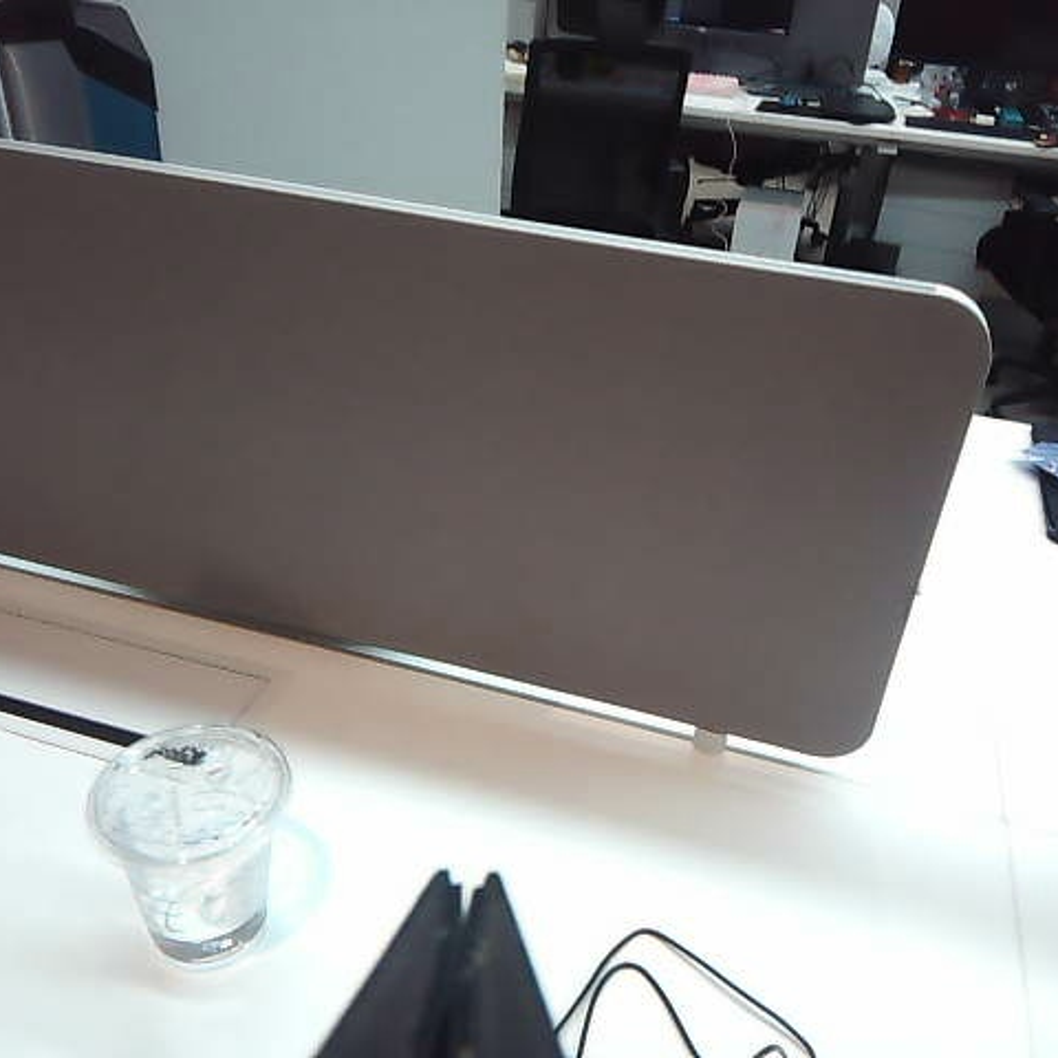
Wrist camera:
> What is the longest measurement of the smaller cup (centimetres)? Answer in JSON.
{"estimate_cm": 12.3}
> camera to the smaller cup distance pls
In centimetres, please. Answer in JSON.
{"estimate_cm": 48.4}
